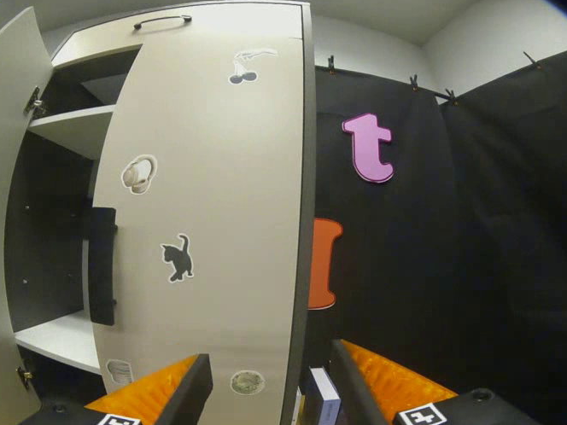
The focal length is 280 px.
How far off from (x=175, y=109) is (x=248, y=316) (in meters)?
0.321

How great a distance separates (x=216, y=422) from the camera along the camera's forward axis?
0.891 ft

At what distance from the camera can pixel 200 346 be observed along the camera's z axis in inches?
11.32

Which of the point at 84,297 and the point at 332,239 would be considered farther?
the point at 332,239

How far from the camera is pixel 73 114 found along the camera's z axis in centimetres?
37.3

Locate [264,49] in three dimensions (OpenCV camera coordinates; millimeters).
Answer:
(-24, -299, 369)

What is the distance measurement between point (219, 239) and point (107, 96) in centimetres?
60.5

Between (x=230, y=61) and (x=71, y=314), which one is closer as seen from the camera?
(x=230, y=61)

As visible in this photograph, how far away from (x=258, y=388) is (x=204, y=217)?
10.40 inches

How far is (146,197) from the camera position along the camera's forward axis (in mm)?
306

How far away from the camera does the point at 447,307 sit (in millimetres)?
821

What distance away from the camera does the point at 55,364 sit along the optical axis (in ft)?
1.312

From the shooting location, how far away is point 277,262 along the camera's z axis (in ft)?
1.044

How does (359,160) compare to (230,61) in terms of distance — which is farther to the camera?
(359,160)

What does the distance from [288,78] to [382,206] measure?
25.27 inches

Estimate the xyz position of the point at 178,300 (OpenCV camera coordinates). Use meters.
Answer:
(-0.124, 0.118, 0.293)

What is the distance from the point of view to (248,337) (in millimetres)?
299

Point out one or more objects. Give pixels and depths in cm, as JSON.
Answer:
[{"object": "pale two-door cabinet", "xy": [194, 202], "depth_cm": 31.4}]
